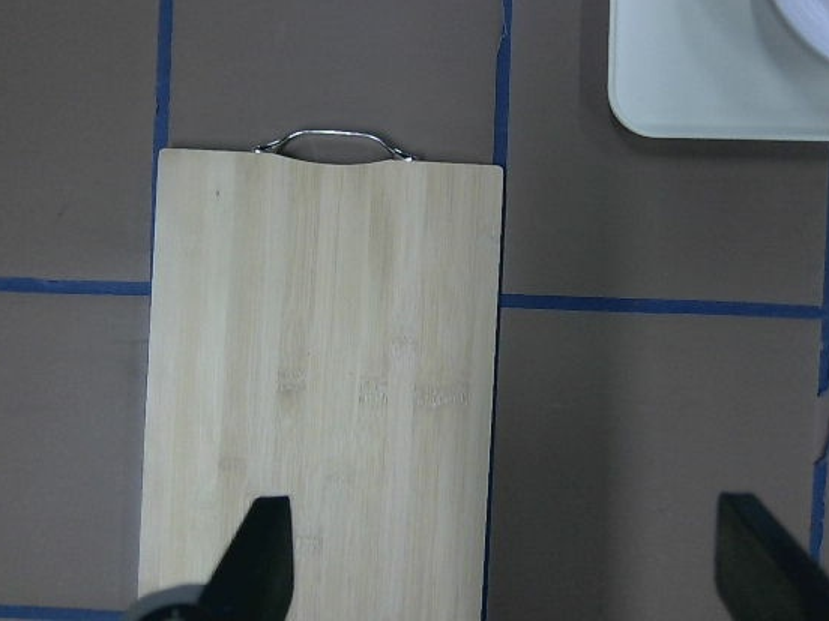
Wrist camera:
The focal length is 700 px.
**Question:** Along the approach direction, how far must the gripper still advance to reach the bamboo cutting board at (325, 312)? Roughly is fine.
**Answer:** 33 centimeters.

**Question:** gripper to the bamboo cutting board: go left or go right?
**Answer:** From what I can see, left.

